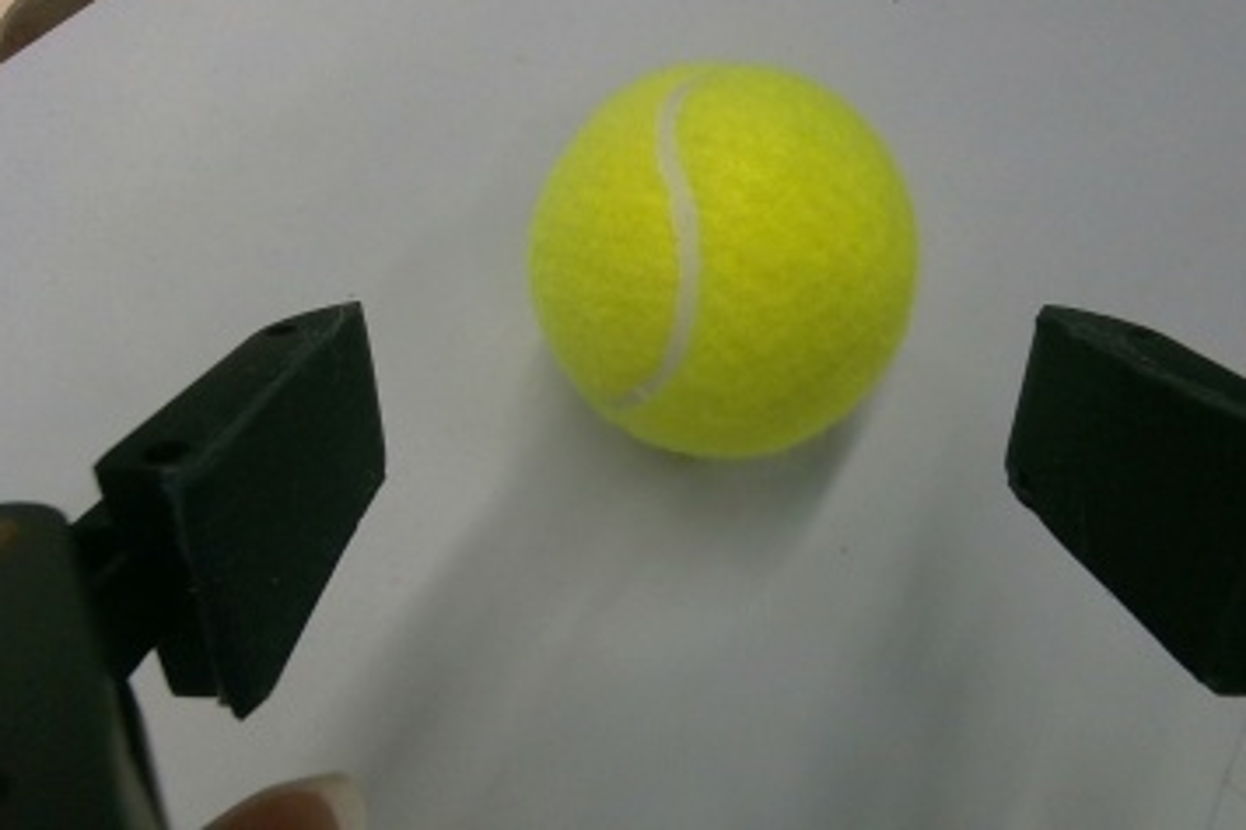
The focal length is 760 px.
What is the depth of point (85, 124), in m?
0.173
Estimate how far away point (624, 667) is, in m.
0.141
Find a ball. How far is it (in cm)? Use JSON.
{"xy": [722, 257], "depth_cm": 10.4}
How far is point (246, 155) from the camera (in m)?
0.174
